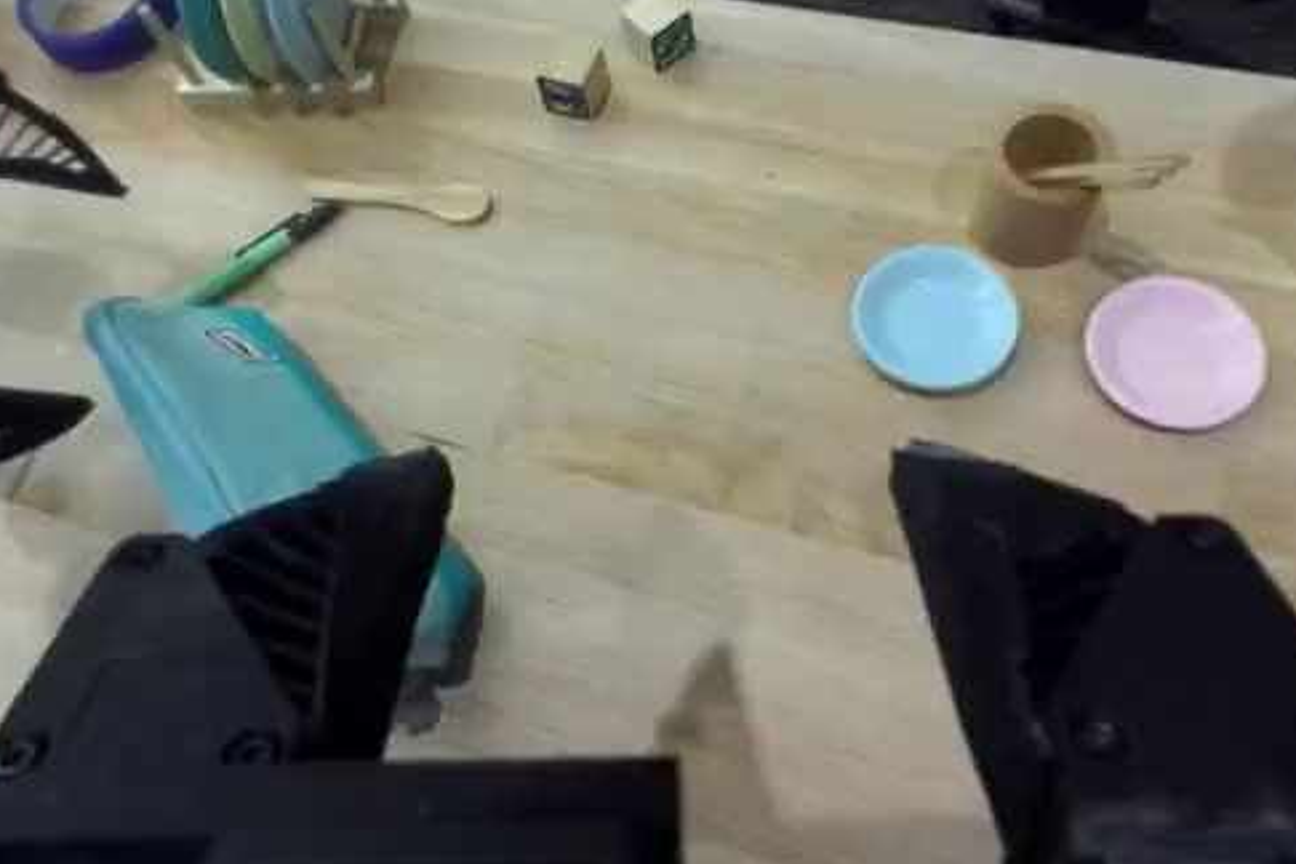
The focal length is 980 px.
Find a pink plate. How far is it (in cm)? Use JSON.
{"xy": [1174, 356], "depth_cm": 45.9}
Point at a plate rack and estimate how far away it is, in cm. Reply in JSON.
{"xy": [292, 92], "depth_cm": 58.1}
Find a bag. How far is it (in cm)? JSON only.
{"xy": [257, 441], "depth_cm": 41.5}
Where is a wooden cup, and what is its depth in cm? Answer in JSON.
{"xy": [1046, 180], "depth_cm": 45.7}
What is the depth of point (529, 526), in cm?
46.7
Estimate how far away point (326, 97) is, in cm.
58.3
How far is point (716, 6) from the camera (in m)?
0.59
